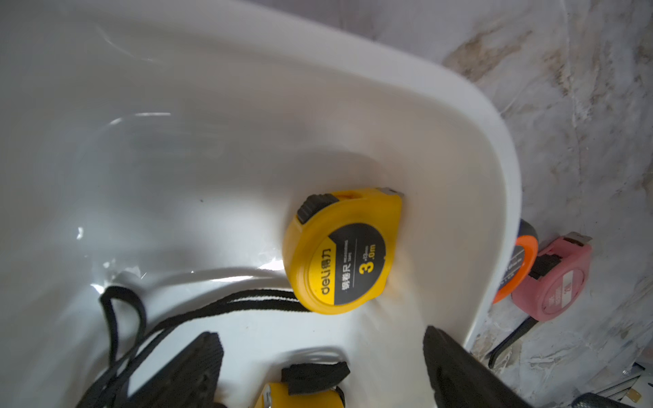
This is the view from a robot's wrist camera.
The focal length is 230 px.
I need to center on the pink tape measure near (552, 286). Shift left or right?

right

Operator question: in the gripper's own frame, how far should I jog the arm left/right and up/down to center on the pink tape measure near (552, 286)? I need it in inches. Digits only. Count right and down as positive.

7.0, 1.6

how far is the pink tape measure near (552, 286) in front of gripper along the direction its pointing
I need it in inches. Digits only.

2.8

